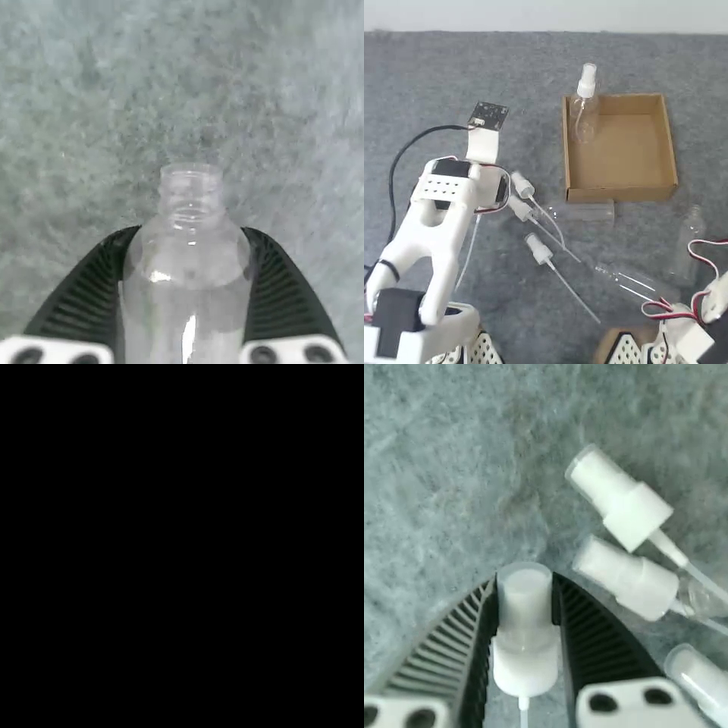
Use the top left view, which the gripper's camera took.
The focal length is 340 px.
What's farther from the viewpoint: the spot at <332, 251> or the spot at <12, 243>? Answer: spot at <332, 251>
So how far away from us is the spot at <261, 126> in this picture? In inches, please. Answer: 5.7
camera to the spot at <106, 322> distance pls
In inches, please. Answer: 3.5
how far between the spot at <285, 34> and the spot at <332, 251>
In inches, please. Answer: 3.8
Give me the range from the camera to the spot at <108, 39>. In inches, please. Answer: 5.2
